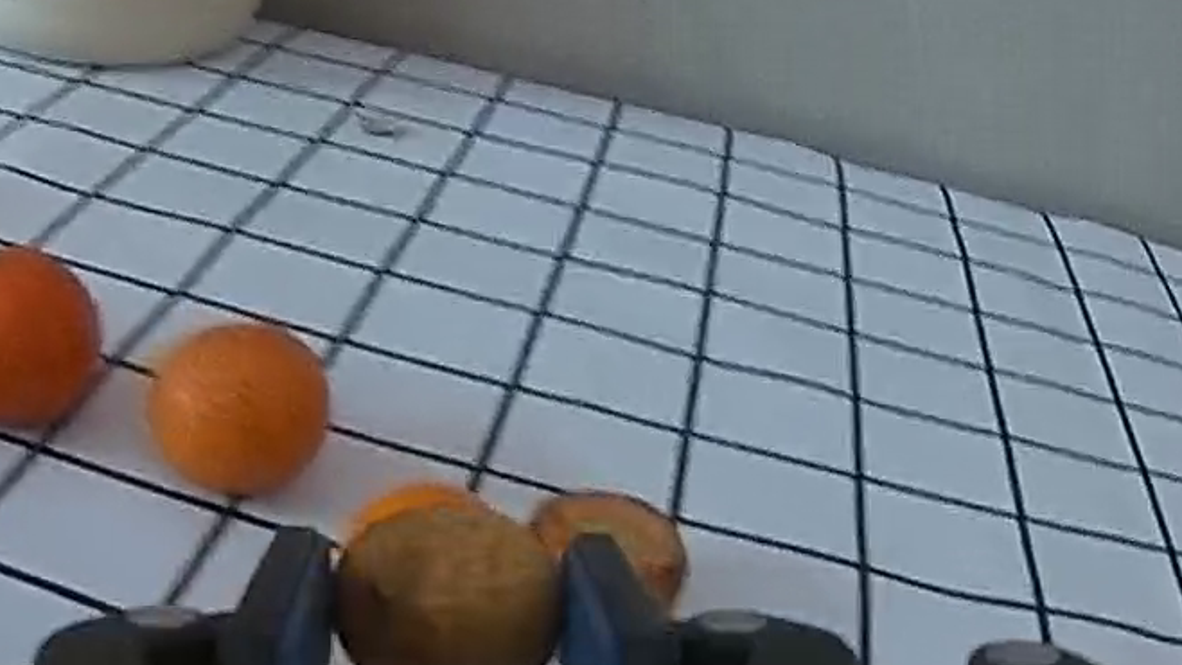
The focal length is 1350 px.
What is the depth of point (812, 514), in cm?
32.5
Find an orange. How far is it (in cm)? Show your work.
Location: (15, 326)
Edge pixels: (11, 248), (11, 426)
Apparent size = 426 - 248 = 178 px
True size ≈ 4.1 cm
Distance from the camera = focal length × true size / apparent size = 1350 × 4.1 / 178 = 31.1 cm
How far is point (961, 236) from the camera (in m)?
0.500
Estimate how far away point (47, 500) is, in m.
0.281
